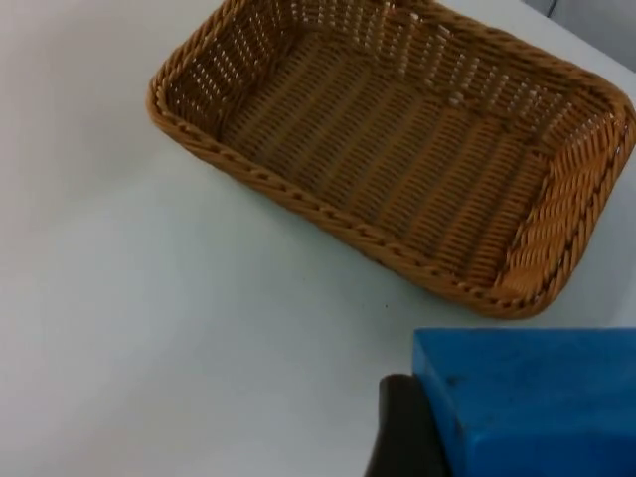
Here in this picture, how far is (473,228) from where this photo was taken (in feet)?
1.38

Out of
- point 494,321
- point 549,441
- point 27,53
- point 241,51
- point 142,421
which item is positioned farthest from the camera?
point 27,53

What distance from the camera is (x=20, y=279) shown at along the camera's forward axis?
41.1 centimetres

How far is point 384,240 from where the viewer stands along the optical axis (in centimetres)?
36.1

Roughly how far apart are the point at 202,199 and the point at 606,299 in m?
0.29

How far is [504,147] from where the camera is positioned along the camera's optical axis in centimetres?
44.9

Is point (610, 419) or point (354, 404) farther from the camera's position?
point (354, 404)

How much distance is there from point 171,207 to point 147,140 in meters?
0.06

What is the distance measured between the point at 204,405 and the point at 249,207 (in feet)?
0.47

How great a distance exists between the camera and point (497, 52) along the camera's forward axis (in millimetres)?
425

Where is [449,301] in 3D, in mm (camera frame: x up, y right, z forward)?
(-31, 90, 410)

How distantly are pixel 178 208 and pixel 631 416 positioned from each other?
1.264 feet

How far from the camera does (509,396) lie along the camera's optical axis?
90 millimetres

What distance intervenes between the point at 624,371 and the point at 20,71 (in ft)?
1.67

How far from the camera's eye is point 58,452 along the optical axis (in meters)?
0.36

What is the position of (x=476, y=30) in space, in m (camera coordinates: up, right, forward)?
(0.157, 0.111, 0.425)

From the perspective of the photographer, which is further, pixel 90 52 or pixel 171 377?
pixel 90 52

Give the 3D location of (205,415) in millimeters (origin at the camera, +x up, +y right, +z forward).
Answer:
(-99, -69, 376)

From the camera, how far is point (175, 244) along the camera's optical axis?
42.4 cm

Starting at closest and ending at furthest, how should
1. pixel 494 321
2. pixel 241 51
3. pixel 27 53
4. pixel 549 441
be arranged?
pixel 549 441 < pixel 494 321 < pixel 241 51 < pixel 27 53

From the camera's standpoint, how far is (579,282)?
1.373 ft

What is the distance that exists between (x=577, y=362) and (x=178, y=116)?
0.36 m

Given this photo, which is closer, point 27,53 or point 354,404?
point 354,404
